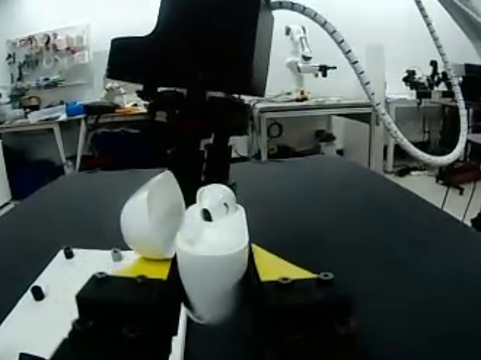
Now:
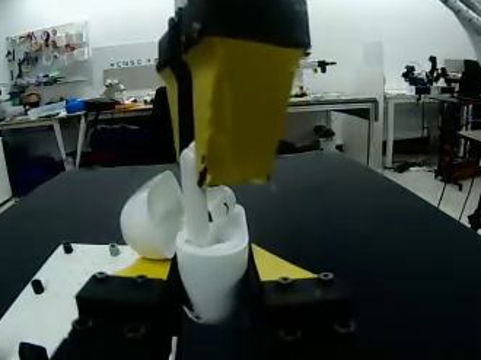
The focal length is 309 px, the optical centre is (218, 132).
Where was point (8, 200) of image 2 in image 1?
[7, 203]
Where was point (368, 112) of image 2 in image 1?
[369, 117]
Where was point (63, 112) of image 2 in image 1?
[63, 116]
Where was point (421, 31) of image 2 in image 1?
[422, 35]
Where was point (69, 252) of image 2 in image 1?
[70, 258]
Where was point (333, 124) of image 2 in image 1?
[333, 128]
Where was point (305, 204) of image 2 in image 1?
[311, 209]
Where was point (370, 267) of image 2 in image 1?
[381, 272]
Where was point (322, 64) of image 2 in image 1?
[323, 69]
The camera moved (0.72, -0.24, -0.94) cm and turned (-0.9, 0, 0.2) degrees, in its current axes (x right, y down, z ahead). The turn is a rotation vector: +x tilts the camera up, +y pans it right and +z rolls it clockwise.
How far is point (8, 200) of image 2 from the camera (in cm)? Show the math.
Same point in image 1: (7, 203)
Lens distortion: too large to triangulate
Estimated depth ≈ 239.8 cm
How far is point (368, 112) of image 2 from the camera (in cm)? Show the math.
Same point in image 1: (369, 117)
Lens distortion: too large to triangulate
Estimated depth ≈ 236.0 cm
